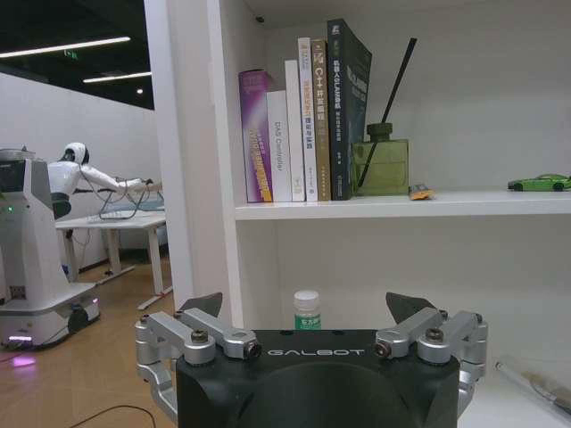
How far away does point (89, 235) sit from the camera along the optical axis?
4060 mm

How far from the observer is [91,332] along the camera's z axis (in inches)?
101.53

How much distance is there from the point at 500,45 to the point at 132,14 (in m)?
5.971

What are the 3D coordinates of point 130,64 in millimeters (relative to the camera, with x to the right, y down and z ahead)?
(-2650, -2601, 5944)

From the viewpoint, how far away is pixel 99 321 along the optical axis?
2.745 metres

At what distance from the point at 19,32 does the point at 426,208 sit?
7691 mm

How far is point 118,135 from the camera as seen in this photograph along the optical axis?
182.35 inches

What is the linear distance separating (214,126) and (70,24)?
6.772m

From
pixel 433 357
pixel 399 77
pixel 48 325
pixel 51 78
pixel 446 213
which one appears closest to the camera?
pixel 433 357

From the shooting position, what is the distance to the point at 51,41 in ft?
19.545

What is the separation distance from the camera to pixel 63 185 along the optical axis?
2.569 metres

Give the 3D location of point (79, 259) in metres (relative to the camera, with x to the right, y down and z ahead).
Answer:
(-2.314, 0.475, 3.912)

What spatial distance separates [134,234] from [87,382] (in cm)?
270.6

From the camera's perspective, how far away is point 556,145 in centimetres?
62.5

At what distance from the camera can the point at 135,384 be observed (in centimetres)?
191.3

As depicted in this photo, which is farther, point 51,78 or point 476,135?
point 51,78

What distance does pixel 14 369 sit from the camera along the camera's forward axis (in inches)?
84.40

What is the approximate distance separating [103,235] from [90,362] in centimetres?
245.1

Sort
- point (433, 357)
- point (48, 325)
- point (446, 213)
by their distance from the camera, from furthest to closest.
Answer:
point (48, 325) → point (446, 213) → point (433, 357)

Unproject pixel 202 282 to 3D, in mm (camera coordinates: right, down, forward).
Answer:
(-199, 153, 828)

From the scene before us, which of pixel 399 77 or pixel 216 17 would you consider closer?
pixel 216 17

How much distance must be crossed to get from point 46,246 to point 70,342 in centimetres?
68.9
